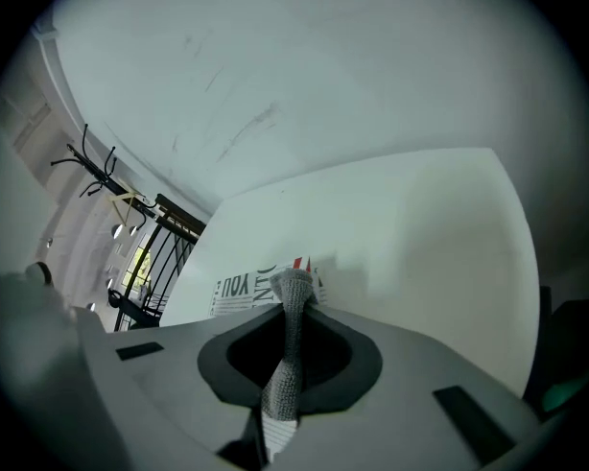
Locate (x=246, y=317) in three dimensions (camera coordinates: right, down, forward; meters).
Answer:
(-0.029, 0.049, 0.078)

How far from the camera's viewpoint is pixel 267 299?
0.438ft

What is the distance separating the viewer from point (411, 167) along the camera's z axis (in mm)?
149

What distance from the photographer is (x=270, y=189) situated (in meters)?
0.346

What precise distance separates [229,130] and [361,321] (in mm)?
374

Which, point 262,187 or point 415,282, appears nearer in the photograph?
point 415,282

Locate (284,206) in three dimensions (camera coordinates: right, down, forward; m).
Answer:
(-0.019, -0.054, 0.268)

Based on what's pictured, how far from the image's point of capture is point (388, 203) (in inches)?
5.79

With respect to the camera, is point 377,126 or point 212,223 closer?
point 377,126

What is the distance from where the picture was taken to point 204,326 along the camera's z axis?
6.3 centimetres

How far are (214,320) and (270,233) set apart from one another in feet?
0.607

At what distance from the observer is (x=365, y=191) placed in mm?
175

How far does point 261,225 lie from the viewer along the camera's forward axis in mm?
280

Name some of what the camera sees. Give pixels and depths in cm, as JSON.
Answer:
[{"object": "grey knitted cloth", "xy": [287, 348], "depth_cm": 8.8}]

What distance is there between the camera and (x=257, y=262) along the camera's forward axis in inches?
9.07

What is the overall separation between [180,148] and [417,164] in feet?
1.989

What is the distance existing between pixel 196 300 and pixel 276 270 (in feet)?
0.929

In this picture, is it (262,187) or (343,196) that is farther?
(262,187)
